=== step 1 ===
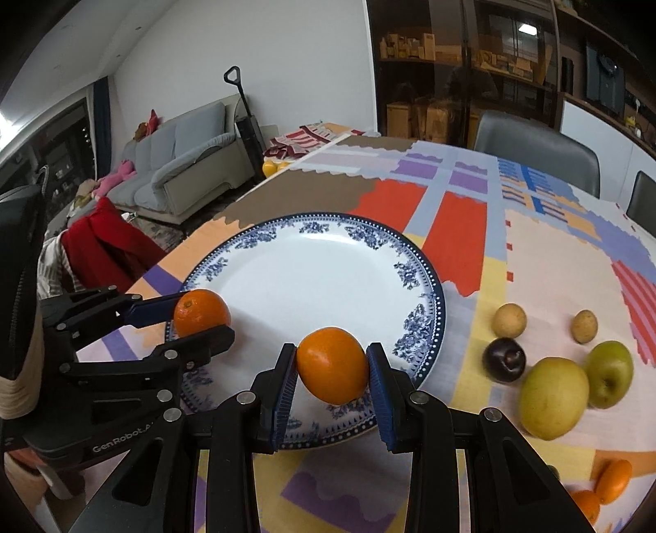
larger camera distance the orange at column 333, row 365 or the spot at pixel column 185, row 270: spot at pixel column 185, row 270
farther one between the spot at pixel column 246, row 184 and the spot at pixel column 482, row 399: spot at pixel column 246, row 184
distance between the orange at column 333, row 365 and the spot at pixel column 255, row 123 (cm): 190.9
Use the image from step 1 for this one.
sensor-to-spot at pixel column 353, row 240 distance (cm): 23.0
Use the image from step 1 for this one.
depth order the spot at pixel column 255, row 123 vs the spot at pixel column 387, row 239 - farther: spot at pixel column 255, row 123
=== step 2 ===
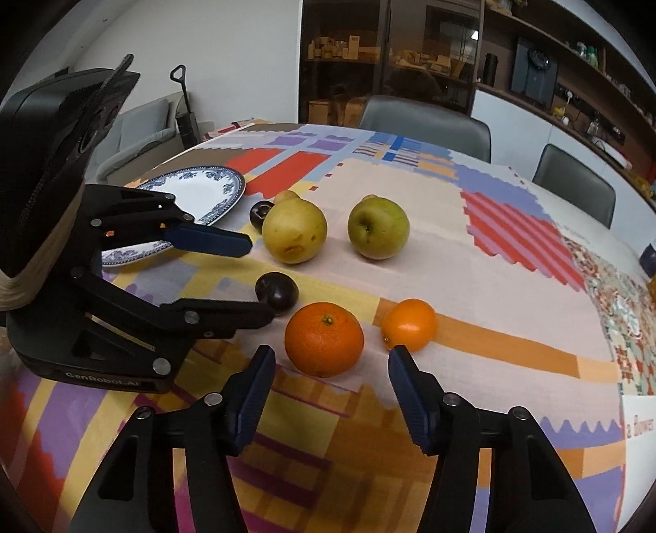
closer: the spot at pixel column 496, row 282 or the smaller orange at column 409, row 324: smaller orange at column 409, row 324
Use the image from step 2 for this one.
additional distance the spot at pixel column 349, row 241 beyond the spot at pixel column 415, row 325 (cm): 7.0
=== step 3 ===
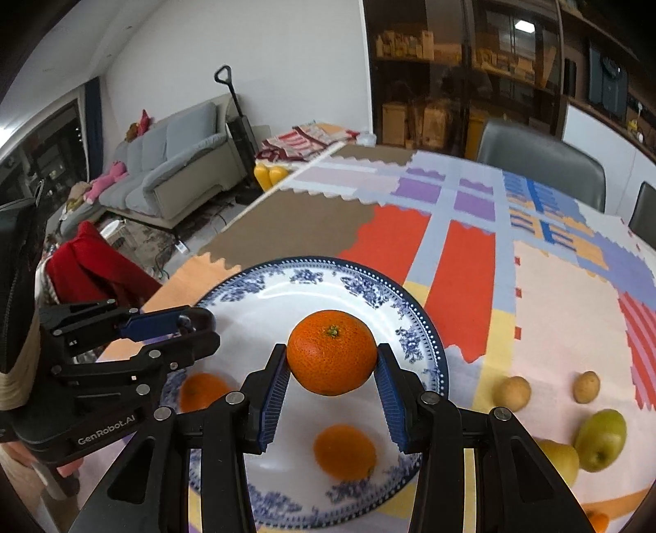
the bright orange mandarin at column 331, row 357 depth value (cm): 9.9
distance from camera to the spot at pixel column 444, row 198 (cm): 32.0
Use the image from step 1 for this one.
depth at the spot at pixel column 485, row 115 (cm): 41.3
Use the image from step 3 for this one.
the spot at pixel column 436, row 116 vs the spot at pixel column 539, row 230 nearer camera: spot at pixel column 539, row 230
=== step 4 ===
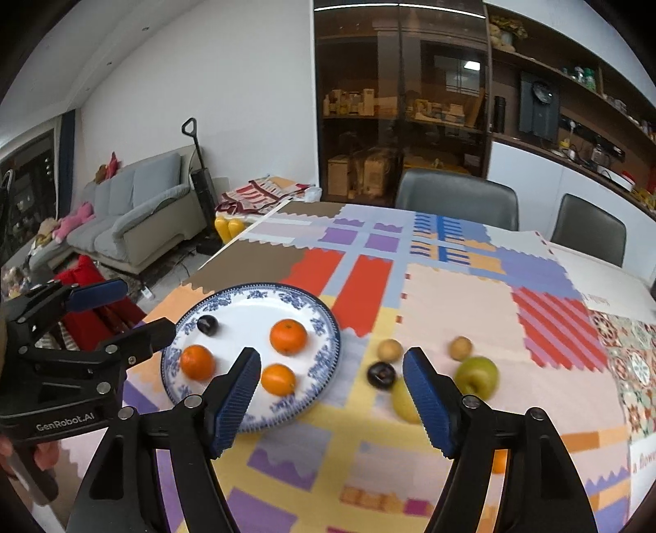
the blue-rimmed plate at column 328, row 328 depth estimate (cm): 28.9
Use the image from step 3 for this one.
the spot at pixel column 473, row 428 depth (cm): 6.2
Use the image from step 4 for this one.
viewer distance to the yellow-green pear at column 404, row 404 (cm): 18.8
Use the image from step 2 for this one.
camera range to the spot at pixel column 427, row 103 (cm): 53.4
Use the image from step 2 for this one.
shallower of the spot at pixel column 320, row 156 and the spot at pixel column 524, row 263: spot at pixel column 524, row 263
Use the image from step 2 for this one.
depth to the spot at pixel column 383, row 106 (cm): 55.2
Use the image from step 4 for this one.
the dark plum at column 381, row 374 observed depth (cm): 22.4
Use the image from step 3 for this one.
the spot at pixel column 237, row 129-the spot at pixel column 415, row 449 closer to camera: spot at pixel column 415, row 449
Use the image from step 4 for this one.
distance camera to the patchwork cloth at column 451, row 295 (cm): 34.7
